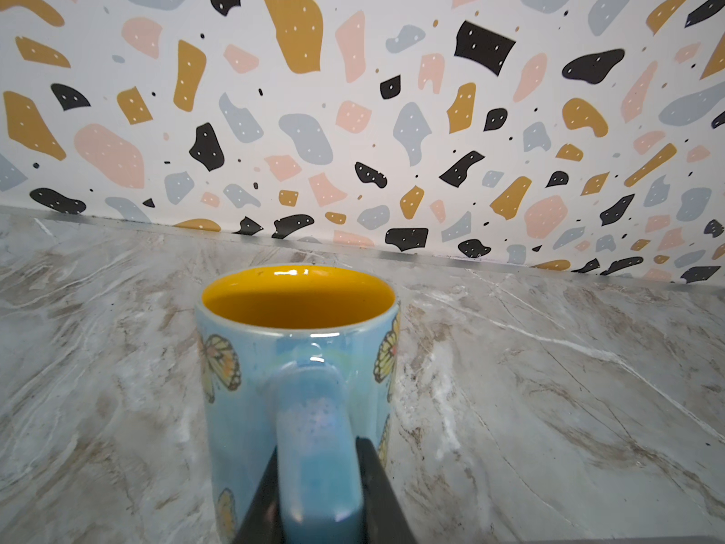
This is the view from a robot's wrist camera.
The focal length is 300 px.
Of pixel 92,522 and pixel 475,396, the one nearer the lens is pixel 92,522.
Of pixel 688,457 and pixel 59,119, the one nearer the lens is pixel 59,119.
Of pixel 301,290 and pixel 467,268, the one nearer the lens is pixel 301,290.
